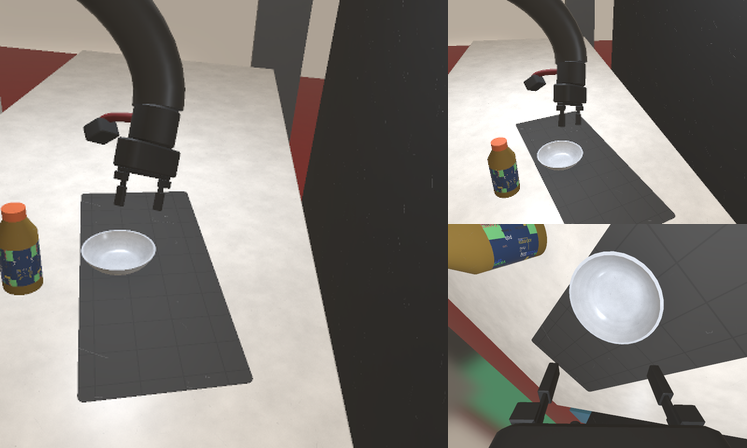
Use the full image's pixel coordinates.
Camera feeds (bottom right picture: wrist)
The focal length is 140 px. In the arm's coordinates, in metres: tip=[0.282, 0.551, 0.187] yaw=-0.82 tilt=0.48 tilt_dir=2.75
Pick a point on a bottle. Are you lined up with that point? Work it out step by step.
Bottle: at (493, 245)
Going straight down, the gripper lands at: (632, 314)
Gap right in the image: about -0.123 m
Gap up in the image: about 0.071 m
Image right, in the arm's axes = (cos(yaw), sin(yaw)) = (cos(-0.82), sin(-0.82)) = (0.682, -0.731)
Image up, in the arm's axes = (-sin(yaw), cos(yaw)) = (0.731, 0.682)
Move = gap right * image right + gap up * image up = -0.123 * (0.682, -0.731) + 0.071 * (0.731, 0.682) = (-0.032, 0.138) m
New position = tip + move = (0.282, 0.551) + (-0.032, 0.138) = (0.250, 0.689) m
Distance to move = sqrt((-0.032)^2 + 0.138^2) = 0.142 m
Lined up (within 0.02 m)? 0.142 >= 0.02, so no
